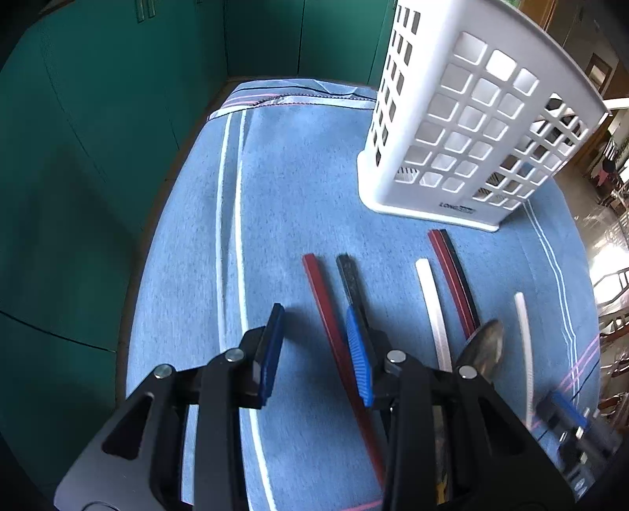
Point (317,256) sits 14.7 cm from the camera.
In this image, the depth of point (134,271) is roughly 56.7 cm.
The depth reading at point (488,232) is 17.3 cm.
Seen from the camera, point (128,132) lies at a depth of 44.8 cm.
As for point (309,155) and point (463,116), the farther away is point (309,155).
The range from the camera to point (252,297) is 13.1 cm.
